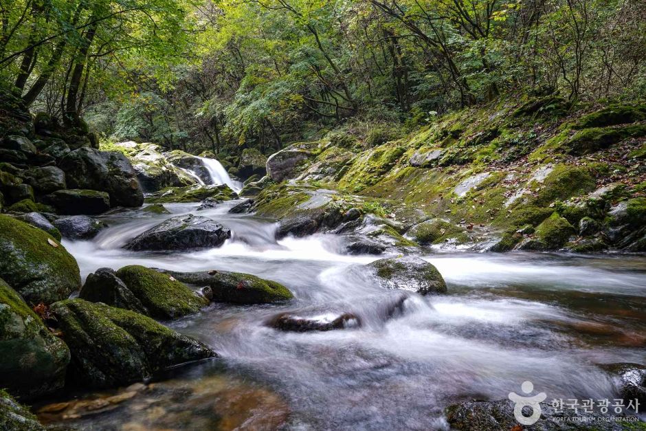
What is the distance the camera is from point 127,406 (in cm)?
258

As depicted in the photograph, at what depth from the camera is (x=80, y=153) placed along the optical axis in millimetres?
12289

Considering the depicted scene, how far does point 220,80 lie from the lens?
2659cm

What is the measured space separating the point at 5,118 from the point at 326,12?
13.5 meters

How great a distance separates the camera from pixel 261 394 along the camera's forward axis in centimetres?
282

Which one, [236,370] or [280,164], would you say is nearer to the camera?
[236,370]

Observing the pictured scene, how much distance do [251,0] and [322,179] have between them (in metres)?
7.92

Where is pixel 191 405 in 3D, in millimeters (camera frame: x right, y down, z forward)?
(-1012, 1463, 2627)

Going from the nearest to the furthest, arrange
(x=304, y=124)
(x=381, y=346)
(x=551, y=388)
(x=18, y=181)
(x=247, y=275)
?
1. (x=551, y=388)
2. (x=381, y=346)
3. (x=247, y=275)
4. (x=18, y=181)
5. (x=304, y=124)

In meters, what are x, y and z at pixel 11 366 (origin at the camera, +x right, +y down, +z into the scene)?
(-2.12, 1.03, 2.33)

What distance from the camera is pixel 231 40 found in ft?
73.2

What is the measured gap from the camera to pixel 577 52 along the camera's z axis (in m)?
9.27

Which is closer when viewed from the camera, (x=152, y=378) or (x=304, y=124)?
(x=152, y=378)

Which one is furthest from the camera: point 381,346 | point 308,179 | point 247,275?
point 308,179

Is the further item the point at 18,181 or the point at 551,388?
the point at 18,181

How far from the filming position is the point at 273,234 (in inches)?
397

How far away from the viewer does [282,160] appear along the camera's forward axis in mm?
19547

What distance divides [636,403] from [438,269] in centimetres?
382

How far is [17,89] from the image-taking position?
37.2 ft

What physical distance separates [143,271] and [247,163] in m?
22.4

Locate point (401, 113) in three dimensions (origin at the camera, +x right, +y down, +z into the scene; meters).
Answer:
(4.25, -5.53, 18.44)

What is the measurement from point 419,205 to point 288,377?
7792 mm

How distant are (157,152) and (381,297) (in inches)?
895
